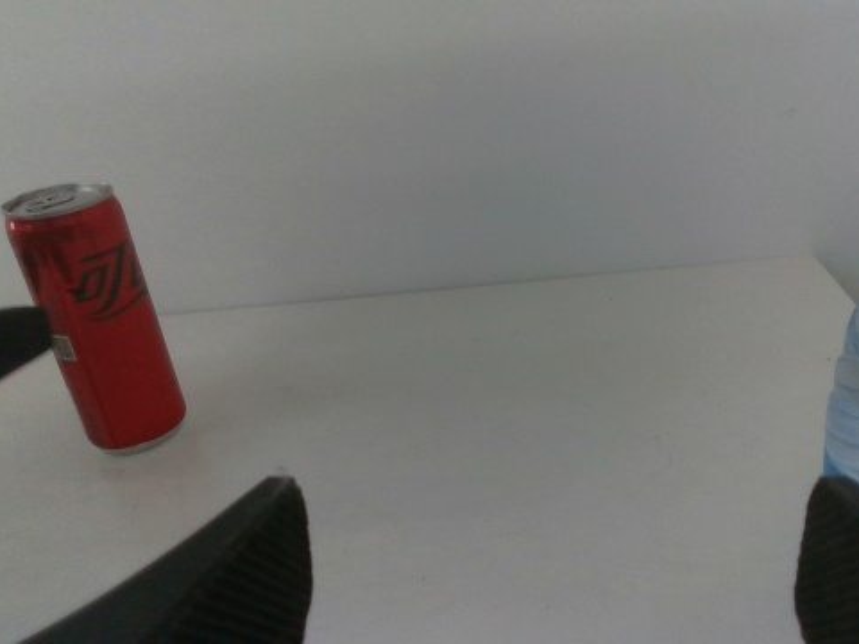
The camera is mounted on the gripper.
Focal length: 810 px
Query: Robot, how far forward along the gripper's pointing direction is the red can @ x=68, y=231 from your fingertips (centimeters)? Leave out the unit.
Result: 30.0
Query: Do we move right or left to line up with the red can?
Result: left
